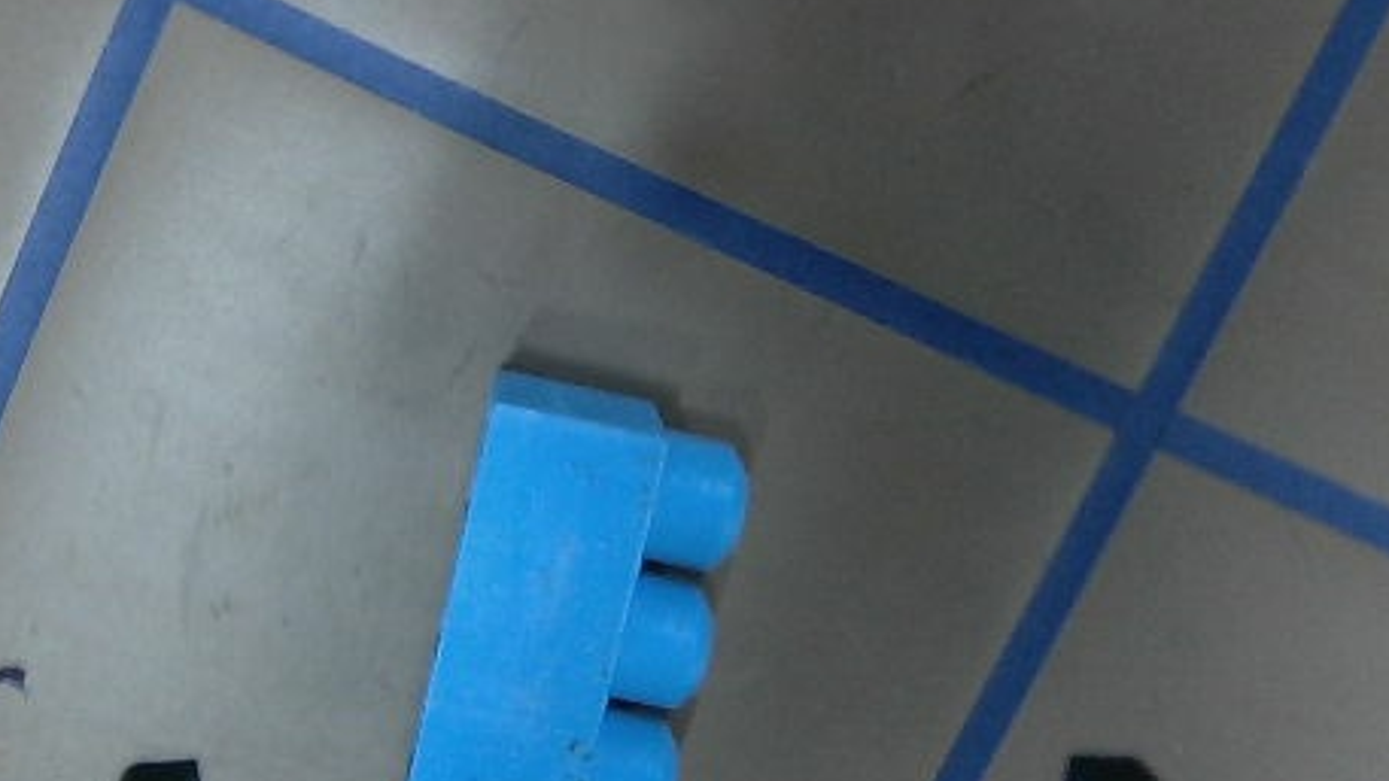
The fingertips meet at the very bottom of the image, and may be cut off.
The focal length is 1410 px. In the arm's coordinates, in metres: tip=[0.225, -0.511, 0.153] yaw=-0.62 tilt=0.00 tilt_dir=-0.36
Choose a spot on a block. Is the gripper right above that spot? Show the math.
Block: at (575, 633)
Spot straight below the gripper: (597, 482)
Offset right in the picture ≈ -0.005 m
Offset up in the picture ≈ -0.033 m
Picture right, in the arm's axes = (cos(yaw), sin(yaw)) = (cos(-0.62), sin(-0.62)) = (0.814, -0.581)
Picture up, in the arm's axes = (-sin(yaw), cos(yaw)) = (0.581, 0.814)
Move = offset right * picture right + offset up * picture up = -0.005 * (0.814, -0.581) + (-0.033) * (0.581, 0.814) = (-0.023, -0.024) m
Goal = tip + move = (0.225, -0.511) + (-0.023, -0.024) = (0.202, -0.535) m
Length of the move = sqrt((-0.023)^2 + (-0.024)^2) = 0.033 m
Lined up (within 0.02 m)? 0.033 >= 0.02, so no
